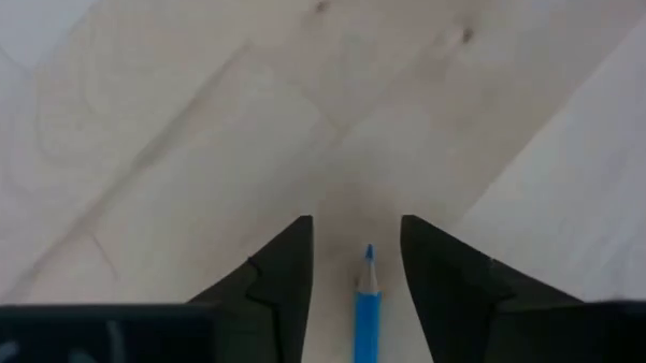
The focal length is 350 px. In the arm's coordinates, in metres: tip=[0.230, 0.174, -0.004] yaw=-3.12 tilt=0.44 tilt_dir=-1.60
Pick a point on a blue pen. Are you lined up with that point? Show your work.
Blue pen: at (367, 307)
Going straight down, the gripper lands at: (357, 230)
Error right in the picture ≈ 0.002 m
Error up in the picture ≈ -0.026 m
Picture right, in the arm's axes = (cos(yaw), sin(yaw)) = (cos(-3.12), sin(-3.12)) = (-1.000, -0.022)
Picture up, in the arm's axes = (-sin(yaw), cos(yaw)) = (0.022, -1.000)
Move = error right × picture right + error up × picture up = 0.002 × (-1.000, -0.022) + (-0.026) × (0.022, -1.000) = (-0.003, 0.026) m
Target = tip + move = (0.230, 0.174) + (-0.003, 0.026) = (0.227, 0.200) m
Distance to move = √((-0.003)² + 0.026²) = 0.026 m
Lined up (within 0.02 m)? 0.026 ≥ 0.02, so no
